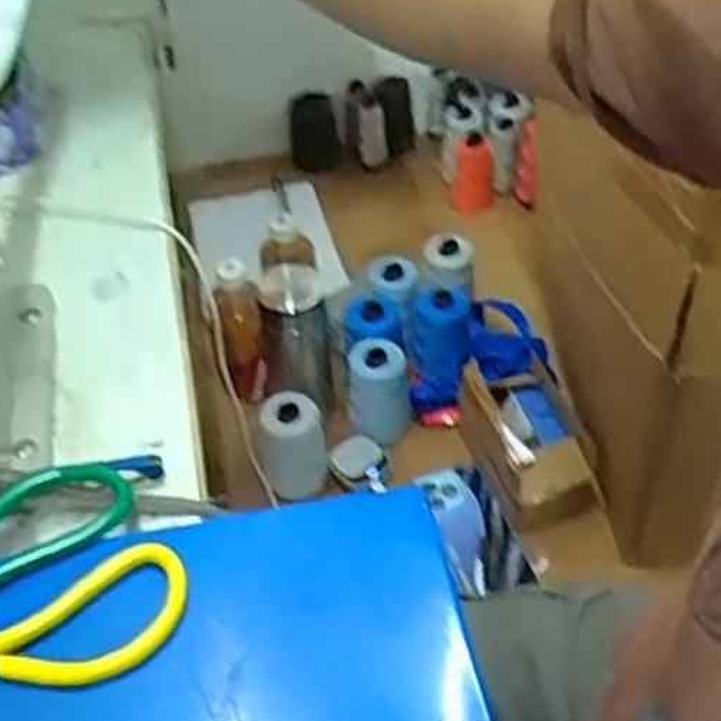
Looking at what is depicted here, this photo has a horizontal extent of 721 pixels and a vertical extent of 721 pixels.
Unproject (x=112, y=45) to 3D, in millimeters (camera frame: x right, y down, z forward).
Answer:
(-253, -322, 944)

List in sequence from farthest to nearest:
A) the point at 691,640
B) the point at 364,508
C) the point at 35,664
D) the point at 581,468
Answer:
1. the point at 581,468
2. the point at 364,508
3. the point at 35,664
4. the point at 691,640

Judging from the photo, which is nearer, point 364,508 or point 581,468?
point 364,508

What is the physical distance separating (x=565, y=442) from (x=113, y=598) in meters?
0.60

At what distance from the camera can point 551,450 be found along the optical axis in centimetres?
97.1

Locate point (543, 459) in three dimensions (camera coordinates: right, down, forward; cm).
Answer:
(18.6, 10.0, 96.5)

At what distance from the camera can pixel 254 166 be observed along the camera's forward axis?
149.5 cm

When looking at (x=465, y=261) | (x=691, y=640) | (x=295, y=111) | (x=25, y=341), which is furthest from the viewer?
(x=295, y=111)

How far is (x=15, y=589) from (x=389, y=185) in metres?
1.06

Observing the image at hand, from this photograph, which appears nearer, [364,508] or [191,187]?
[364,508]

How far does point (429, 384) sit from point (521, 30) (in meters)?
0.65

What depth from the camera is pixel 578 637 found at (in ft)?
1.96

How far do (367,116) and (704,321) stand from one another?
2.717 feet

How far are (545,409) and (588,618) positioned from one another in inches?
16.93

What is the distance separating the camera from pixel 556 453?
96.9cm

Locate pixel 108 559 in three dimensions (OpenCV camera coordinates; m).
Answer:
(-0.127, 0.100, 0.477)

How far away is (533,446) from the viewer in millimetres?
997

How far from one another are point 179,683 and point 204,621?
3.0cm

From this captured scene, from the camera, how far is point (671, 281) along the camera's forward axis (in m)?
0.89

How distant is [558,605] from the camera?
2.045ft

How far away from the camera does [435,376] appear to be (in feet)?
3.62

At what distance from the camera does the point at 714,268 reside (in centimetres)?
65.9

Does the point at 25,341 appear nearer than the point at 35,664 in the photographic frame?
No
